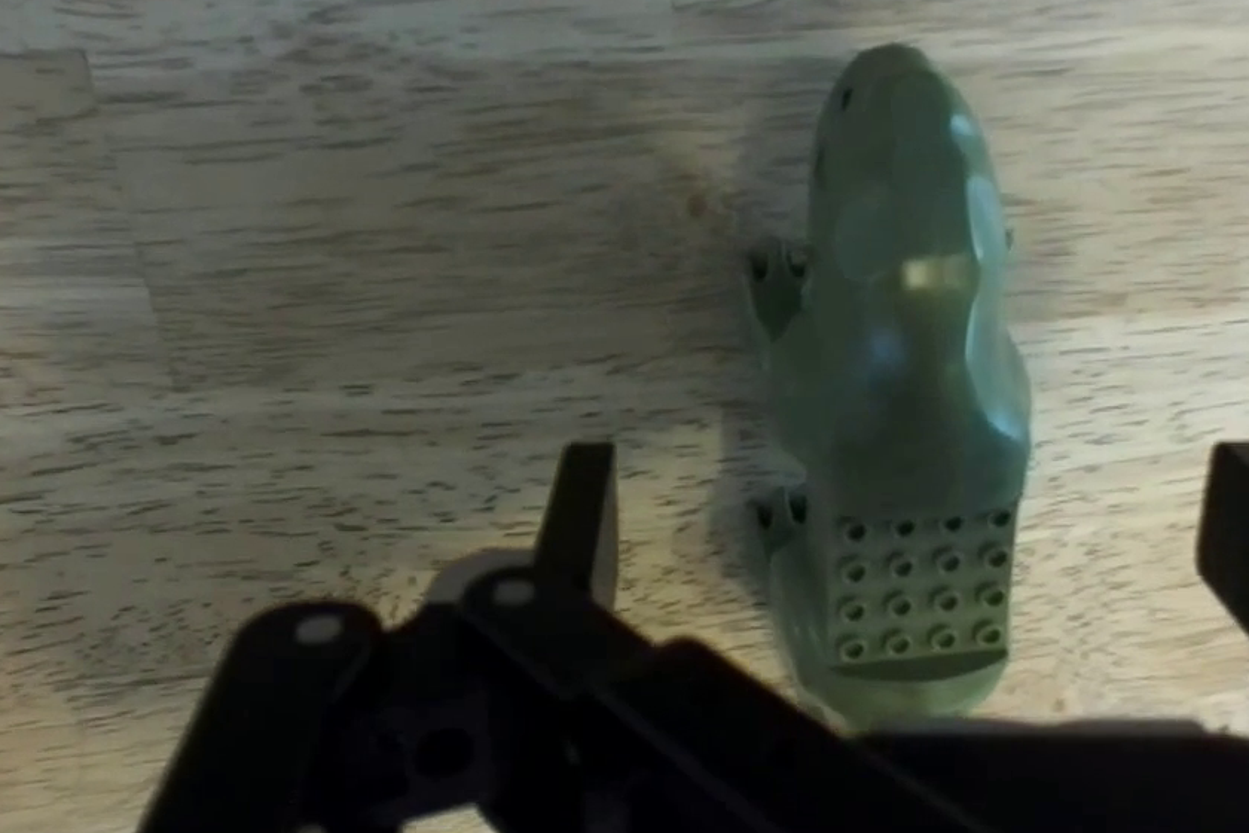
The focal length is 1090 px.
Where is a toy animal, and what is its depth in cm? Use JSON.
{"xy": [909, 368], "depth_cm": 15.6}
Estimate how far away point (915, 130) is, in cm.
15.6
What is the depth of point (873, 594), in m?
0.179
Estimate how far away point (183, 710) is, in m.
0.241
